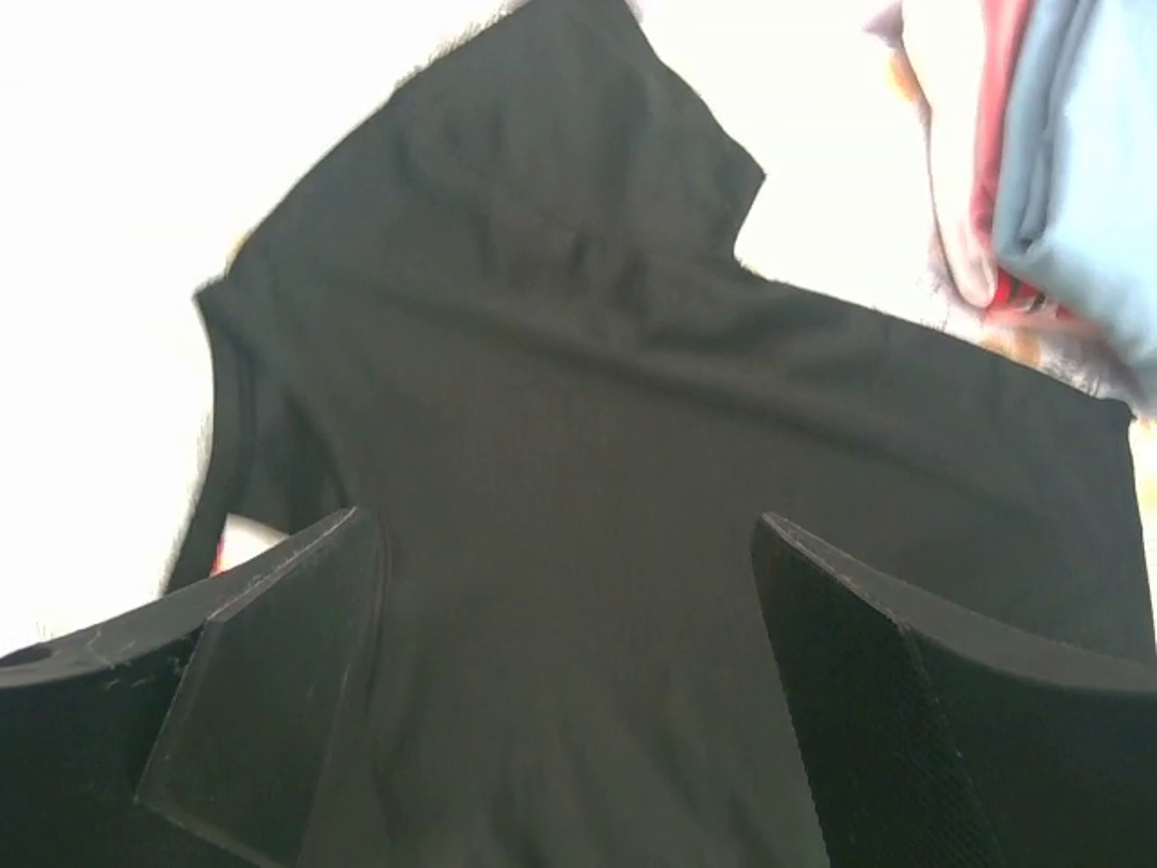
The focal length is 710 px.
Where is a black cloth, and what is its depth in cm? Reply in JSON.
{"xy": [496, 335], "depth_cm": 29.8}
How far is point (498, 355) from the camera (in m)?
0.30
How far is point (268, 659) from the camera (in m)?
0.10
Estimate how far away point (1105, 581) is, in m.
0.47
